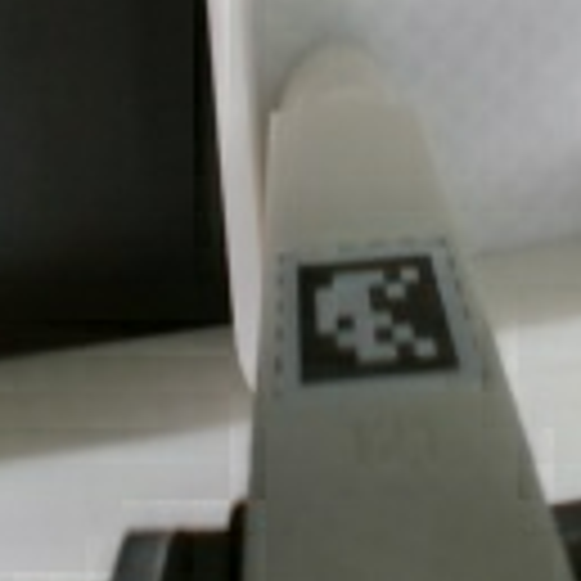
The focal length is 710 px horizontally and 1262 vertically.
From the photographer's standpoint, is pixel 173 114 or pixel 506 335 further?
pixel 173 114

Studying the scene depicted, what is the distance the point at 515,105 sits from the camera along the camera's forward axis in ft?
0.572

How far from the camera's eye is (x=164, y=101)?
6.93 inches

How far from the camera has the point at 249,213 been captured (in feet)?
0.514

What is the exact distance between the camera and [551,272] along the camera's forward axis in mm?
174

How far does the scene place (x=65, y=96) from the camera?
0.577ft

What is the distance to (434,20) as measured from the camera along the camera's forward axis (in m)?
0.170

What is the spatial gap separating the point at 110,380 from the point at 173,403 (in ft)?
0.057

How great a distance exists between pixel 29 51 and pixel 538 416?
4.96 inches

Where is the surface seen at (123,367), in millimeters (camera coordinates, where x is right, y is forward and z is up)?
(-41, 183, -11)

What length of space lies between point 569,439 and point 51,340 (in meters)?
0.128

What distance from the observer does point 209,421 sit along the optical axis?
0.172 m

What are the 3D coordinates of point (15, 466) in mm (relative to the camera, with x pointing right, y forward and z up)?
(-63, 173, -23)

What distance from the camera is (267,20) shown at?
0.559 feet

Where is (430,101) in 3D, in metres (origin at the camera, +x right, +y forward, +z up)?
(0.035, 0.174, 0.027)

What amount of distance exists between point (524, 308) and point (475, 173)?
0.133ft

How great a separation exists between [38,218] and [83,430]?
0.108ft

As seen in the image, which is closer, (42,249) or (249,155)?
(249,155)

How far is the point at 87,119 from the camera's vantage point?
17.7 cm

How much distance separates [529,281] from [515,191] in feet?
0.065

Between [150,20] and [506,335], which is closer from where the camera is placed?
[506,335]
